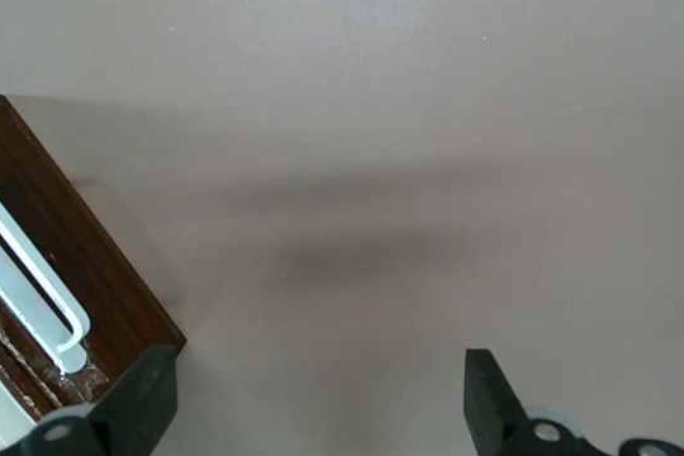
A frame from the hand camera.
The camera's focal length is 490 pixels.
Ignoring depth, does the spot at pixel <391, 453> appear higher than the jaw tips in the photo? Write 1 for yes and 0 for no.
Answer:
0
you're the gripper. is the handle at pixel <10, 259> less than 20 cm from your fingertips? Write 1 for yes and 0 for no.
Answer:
0
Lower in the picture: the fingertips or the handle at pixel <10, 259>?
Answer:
the fingertips
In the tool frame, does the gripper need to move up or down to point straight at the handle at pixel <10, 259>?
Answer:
down
